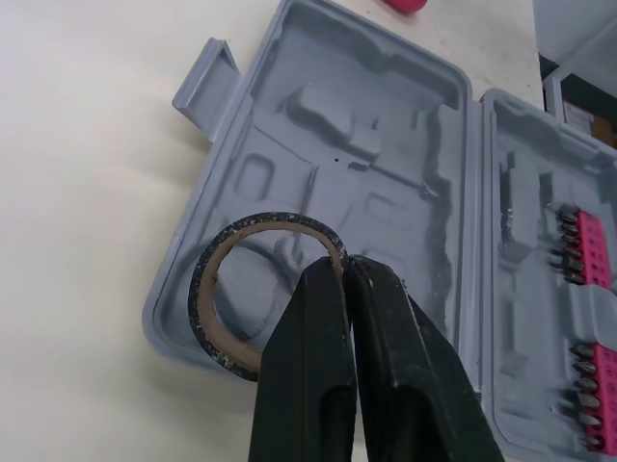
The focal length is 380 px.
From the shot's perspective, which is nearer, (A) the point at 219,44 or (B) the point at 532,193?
(A) the point at 219,44

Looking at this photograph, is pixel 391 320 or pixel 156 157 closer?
pixel 391 320

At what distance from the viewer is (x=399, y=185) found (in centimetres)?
18.8

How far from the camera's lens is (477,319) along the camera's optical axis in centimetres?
16.2

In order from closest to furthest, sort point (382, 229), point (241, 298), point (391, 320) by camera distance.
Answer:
point (391, 320) < point (241, 298) < point (382, 229)

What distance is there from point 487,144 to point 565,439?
14.6cm

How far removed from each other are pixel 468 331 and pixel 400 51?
6.17 inches

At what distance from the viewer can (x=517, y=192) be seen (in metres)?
0.201

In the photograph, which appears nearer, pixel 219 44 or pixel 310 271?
pixel 310 271

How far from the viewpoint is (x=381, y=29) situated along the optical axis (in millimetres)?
211

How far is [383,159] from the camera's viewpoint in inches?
7.52

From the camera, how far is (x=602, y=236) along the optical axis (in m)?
0.207

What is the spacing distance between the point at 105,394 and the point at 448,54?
11.11 inches

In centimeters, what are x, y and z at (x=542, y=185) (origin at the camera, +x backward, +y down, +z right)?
(-22.1, -2.7, 13.7)

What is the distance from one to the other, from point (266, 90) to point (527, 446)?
191 mm

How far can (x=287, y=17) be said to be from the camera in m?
0.202

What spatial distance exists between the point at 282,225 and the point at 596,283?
7.24 inches

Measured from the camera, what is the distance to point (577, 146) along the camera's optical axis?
0.778 feet

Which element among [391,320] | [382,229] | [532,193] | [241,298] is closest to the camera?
[391,320]

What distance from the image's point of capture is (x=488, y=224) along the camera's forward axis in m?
0.182

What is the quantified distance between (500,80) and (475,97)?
1.53 inches

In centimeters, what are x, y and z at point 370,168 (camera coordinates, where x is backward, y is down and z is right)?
(-18.6, -3.1, 3.0)

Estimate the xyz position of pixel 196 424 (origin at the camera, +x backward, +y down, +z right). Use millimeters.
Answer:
(-124, 64, -38)
